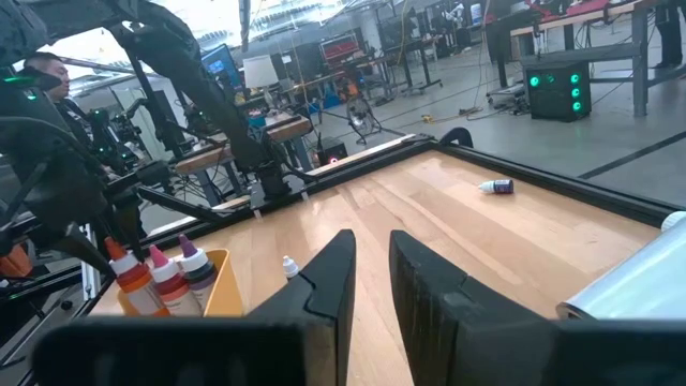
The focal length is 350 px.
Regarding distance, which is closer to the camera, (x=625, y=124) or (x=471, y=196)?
(x=471, y=196)

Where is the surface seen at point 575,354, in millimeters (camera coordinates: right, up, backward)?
(24, -16, -35)

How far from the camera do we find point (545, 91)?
3.231 metres

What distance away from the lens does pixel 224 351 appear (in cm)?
3.4

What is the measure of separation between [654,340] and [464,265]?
37.4cm

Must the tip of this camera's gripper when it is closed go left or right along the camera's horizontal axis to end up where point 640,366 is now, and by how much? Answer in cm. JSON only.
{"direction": "right", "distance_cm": 2.0}

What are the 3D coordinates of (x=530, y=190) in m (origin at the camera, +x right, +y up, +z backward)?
(0.267, 0.003, -0.491)

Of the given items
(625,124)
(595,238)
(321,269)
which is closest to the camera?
(321,269)

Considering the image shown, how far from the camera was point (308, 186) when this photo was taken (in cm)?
77.8

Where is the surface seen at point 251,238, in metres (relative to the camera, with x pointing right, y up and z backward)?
(-0.169, -0.086, -0.648)

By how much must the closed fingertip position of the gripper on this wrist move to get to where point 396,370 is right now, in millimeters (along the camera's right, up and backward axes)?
(34, -130, -180)

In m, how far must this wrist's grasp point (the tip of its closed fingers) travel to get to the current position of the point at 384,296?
0.290

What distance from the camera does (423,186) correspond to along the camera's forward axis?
0.623m

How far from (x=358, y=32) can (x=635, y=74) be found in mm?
2869

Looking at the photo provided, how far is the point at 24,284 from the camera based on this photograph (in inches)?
28.78

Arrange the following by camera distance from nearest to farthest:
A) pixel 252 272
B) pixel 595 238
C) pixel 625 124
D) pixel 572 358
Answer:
1. pixel 572 358
2. pixel 595 238
3. pixel 252 272
4. pixel 625 124

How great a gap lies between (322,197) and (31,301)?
63.0 centimetres

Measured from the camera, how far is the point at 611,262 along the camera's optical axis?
1.060 feet

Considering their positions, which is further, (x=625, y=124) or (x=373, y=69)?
(x=373, y=69)

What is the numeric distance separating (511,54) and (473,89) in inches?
28.81

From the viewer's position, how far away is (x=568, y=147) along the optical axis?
2616 mm

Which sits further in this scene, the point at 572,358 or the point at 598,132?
the point at 598,132

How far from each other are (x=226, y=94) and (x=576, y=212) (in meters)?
0.590

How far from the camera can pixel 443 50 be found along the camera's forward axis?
4.608 m

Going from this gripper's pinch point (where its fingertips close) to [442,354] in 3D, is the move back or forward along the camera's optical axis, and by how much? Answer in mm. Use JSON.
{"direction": "back", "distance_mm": 41}

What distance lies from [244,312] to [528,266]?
33.2 centimetres

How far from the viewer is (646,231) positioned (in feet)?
1.135
